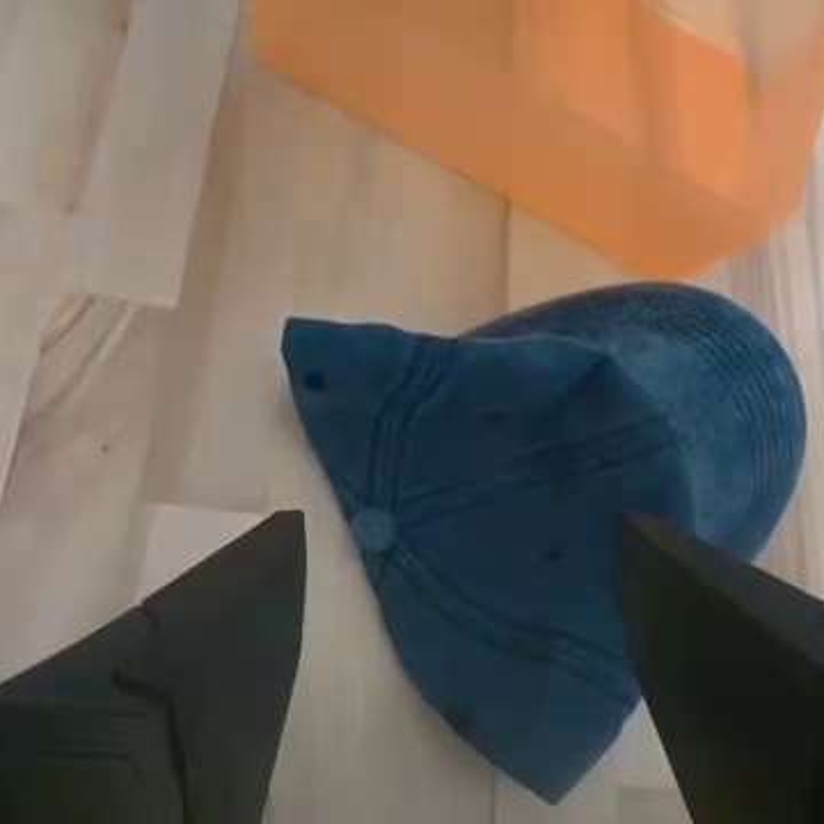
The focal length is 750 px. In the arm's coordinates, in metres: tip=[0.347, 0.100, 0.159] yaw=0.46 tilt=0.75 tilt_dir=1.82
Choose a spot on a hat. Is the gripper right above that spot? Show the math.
Hat: at (609, 408)
Going straight down, the gripper lands at: (340, 640)
Gap right in the image: about 0.081 m
Gap up in the image: about 0.071 m
Image right, in the arm's axes = (cos(yaw), sin(yaw)) = (cos(0.46), sin(0.46)) = (0.896, 0.444)
Image up, in the arm's axes = (-sin(yaw), cos(yaw)) = (-0.444, 0.896)
Move = gap right * image right + gap up * image up = 0.081 * (0.896, 0.444) + 0.071 * (-0.444, 0.896) = (0.041, 0.100) m
New position = tip + move = (0.347, 0.100) + (0.041, 0.100) = (0.388, 0.200) m
Distance to move = sqrt(0.041^2 + 0.100^2) = 0.108 m
Lined up (within 0.02 m)? 0.108 >= 0.02, so no
